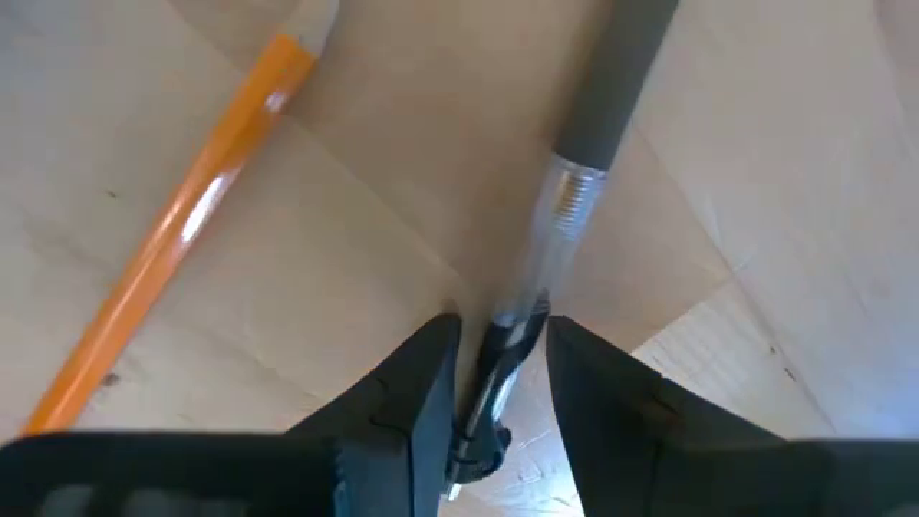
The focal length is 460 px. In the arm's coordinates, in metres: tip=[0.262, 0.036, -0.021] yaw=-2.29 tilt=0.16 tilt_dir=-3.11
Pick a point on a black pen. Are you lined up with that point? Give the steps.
Black pen: pixel (576, 171)
Going straight down, the gripper lands at: (504, 338)
Error right in the image ≈ 0.009 m
Error up in the image ≈ 0.043 m
Image right, in the arm's axes = (cos(yaw), sin(yaw)) = (cos(-2.29), sin(-2.29)) = (-0.659, -0.752)
Image up, in the arm's axes = (-sin(yaw), cos(yaw)) = (0.752, -0.659)
Move = error right × image right + error up × image up = 0.009 × (-0.659, -0.752) + 0.043 × (0.752, -0.659) = (0.026, -0.035) m
Goal = tip + move = (0.262, 0.036) + (0.026, -0.035) = (0.288, 0.001) m
Distance to move = √(0.026² + (-0.035)²) = 0.044 m
Lined up (within 0.02 m)? 0.044 ≥ 0.02, so no
